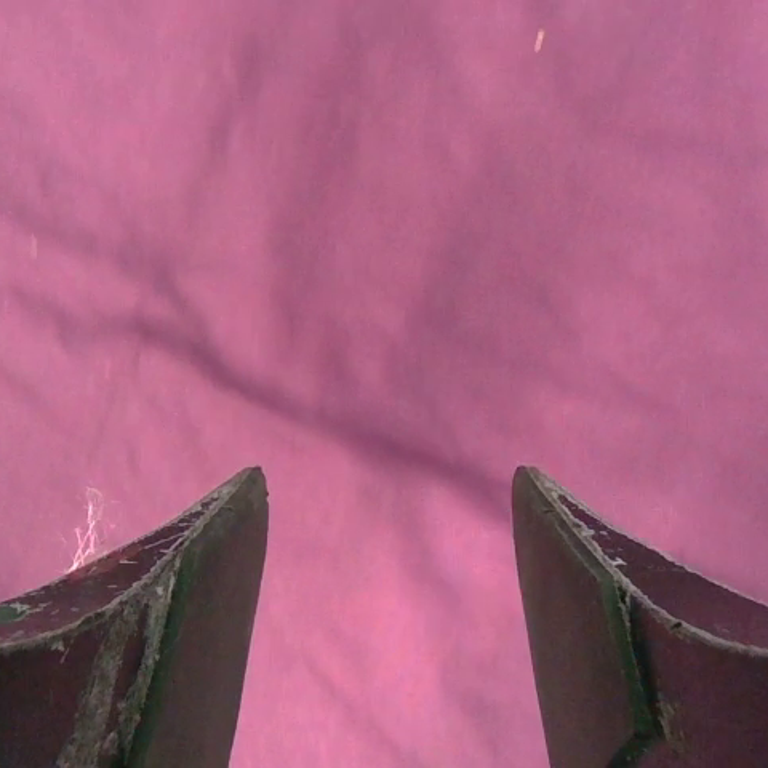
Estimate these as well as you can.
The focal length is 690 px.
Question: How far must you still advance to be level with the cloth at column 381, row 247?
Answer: Close to 96 mm.

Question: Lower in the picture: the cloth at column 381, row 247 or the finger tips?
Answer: In the picture, the finger tips appear lower than the cloth at column 381, row 247.

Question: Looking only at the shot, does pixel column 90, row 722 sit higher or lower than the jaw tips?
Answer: In the shot, pixel column 90, row 722 appears lower than the jaw tips.

